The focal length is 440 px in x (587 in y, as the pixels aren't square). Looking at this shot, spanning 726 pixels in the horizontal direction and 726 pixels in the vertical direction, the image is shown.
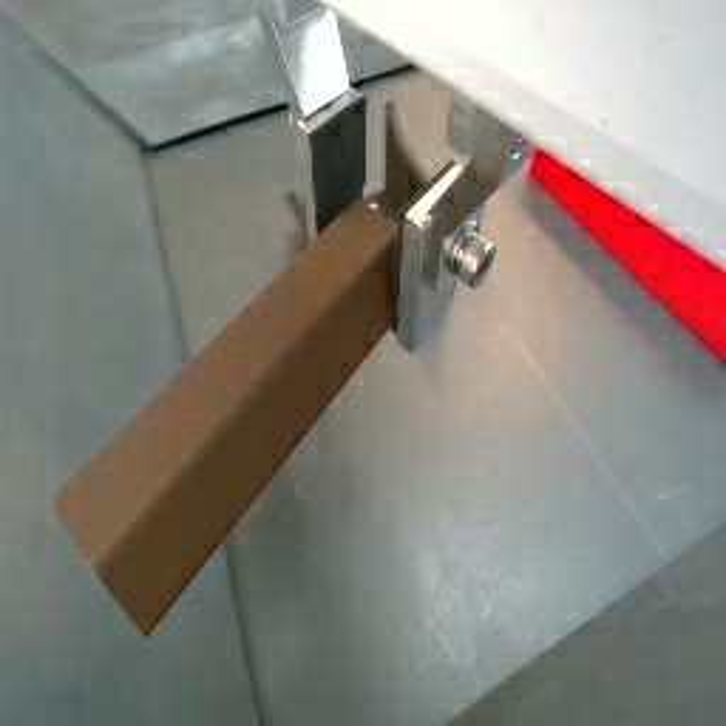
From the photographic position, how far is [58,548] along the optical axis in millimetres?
209

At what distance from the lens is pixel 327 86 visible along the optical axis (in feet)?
0.408

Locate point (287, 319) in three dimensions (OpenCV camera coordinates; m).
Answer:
(-0.017, -0.008, 0.109)

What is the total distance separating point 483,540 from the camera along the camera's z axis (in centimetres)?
28.1

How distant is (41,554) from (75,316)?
136 mm

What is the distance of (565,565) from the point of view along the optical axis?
0.890 feet

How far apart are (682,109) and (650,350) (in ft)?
1.180

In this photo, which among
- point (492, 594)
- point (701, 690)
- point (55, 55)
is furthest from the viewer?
point (55, 55)

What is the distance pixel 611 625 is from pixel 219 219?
15.79 inches

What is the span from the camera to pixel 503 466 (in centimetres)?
30.5

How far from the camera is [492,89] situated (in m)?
0.064

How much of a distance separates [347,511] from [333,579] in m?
0.035

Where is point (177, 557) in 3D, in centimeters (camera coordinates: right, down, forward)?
(-3.8, 3.1, 9.4)

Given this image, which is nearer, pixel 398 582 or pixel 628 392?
pixel 398 582

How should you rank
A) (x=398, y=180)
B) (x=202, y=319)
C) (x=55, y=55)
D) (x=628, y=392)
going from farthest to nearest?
(x=55, y=55) → (x=398, y=180) → (x=202, y=319) → (x=628, y=392)

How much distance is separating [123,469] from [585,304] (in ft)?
1.233

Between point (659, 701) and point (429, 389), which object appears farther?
point (429, 389)

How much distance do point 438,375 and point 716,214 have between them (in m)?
0.295

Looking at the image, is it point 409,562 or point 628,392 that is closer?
point 409,562

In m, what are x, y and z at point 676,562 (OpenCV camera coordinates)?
(0.194, 0.091, 0.265)

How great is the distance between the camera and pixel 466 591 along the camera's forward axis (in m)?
0.266

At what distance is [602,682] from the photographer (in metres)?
0.213

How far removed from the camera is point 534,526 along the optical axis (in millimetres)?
284
